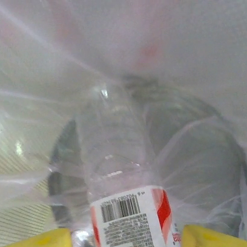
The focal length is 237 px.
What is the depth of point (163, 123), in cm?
25.8
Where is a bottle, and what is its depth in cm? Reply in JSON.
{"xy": [129, 224], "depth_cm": 16.2}
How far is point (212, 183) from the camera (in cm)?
25.0
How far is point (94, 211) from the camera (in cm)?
17.7
